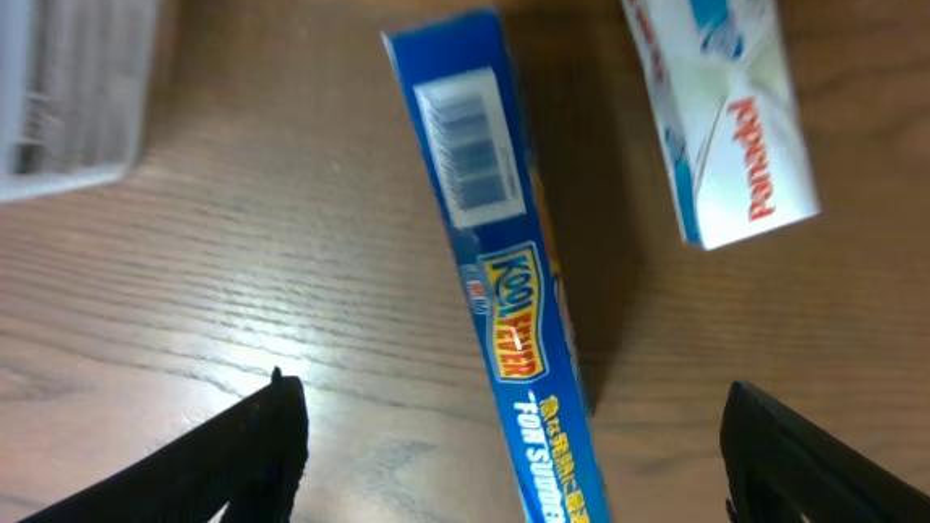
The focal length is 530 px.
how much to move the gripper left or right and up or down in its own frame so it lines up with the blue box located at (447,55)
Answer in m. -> 0.015 meters left; 0.057 meters up
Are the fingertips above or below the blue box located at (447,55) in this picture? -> below
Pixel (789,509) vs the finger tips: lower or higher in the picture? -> lower
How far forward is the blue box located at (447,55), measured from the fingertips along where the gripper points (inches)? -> 2.2 inches
